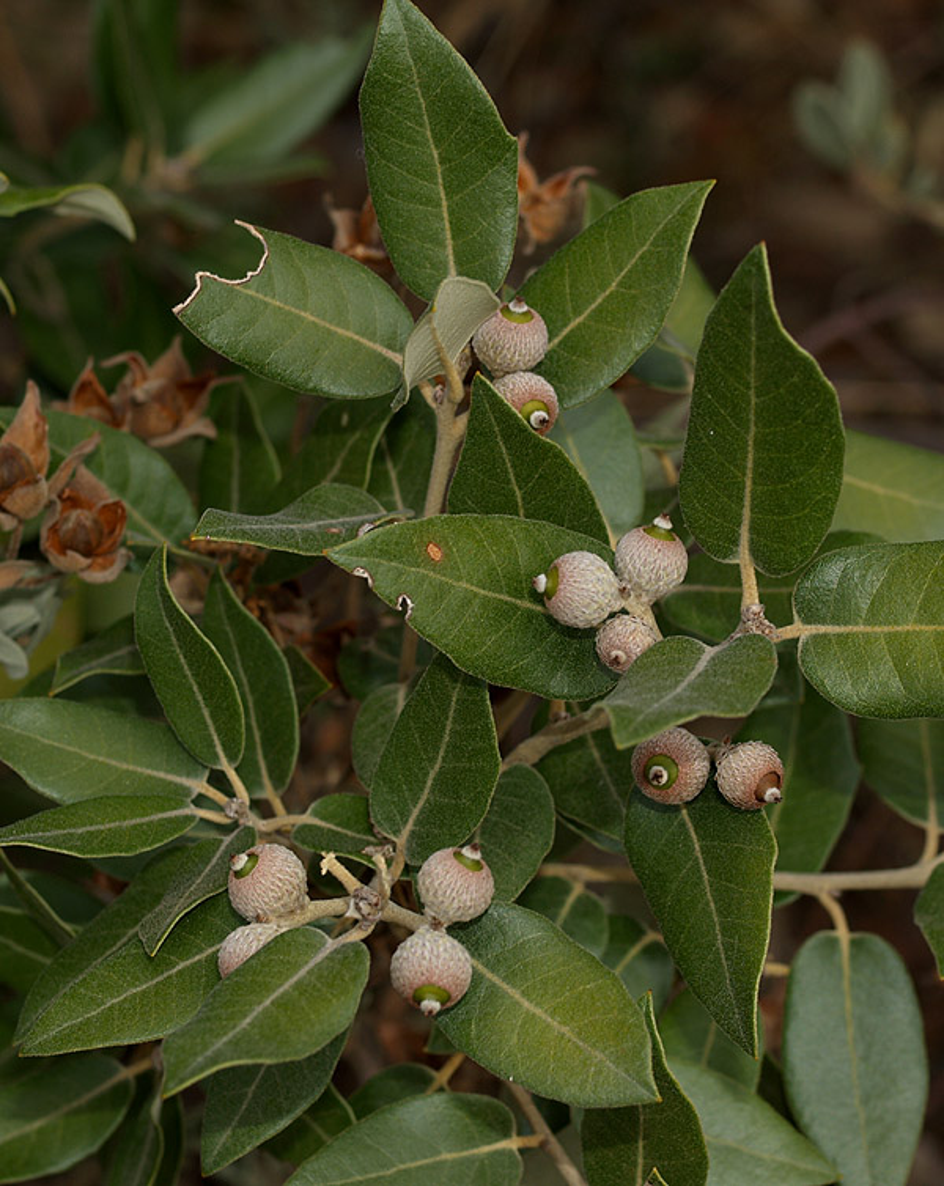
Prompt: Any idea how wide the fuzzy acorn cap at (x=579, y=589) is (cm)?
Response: I'd estimate 1.1 cm.

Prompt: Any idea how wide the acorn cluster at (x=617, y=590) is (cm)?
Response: I'd estimate 2.0 cm.

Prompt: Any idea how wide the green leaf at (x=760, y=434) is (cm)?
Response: I'd estimate 2.1 cm.

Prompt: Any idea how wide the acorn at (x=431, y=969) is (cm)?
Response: I'd estimate 1.1 cm.

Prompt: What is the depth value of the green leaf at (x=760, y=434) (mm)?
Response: The depth is 291 mm.

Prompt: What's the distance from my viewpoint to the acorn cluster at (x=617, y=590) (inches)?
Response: Somewhere near 11.6 in.

